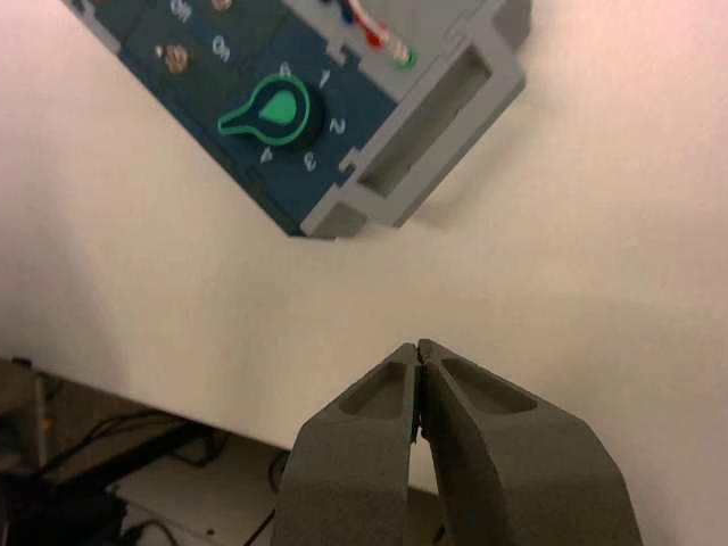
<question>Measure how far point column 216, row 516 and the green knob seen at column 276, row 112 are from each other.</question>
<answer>Around 20.1 in, point to point.</answer>
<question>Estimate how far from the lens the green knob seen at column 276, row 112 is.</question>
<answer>I'd say 11.8 in.</answer>
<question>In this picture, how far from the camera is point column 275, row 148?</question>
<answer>Roughly 12.3 in.</answer>
